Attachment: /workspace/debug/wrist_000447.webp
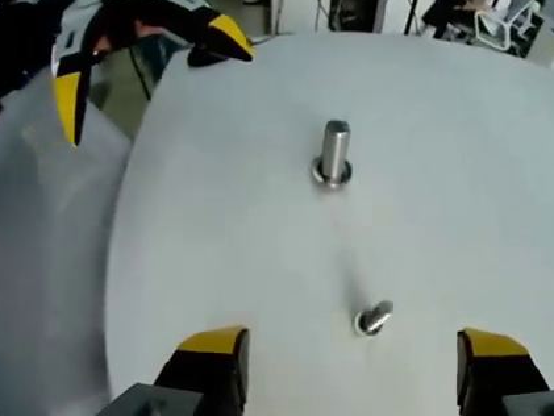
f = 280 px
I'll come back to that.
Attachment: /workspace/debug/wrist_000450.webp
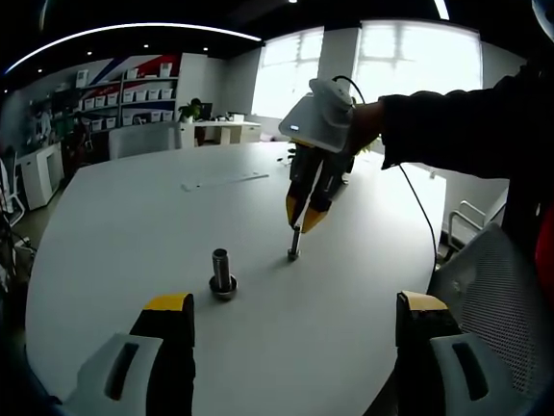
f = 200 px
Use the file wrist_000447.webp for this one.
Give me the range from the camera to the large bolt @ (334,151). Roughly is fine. 22cm
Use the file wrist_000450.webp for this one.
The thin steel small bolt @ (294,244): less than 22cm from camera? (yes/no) no
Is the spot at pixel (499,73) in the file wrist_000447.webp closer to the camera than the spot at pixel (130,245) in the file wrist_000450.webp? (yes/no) no
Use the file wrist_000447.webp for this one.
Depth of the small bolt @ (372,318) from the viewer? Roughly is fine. 17cm
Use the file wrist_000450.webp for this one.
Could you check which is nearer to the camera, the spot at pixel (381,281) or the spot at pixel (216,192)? the spot at pixel (381,281)
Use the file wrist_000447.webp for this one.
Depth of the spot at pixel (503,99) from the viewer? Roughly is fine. 33cm
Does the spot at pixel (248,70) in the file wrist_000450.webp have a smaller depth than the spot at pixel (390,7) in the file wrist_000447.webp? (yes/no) no
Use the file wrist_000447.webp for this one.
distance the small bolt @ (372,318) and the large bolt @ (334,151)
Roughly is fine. 13cm
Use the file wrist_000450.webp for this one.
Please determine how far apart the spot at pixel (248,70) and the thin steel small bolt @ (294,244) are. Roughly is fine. 475cm
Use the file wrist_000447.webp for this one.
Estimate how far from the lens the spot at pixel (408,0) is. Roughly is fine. 141cm
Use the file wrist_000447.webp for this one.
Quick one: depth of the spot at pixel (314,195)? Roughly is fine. 25cm
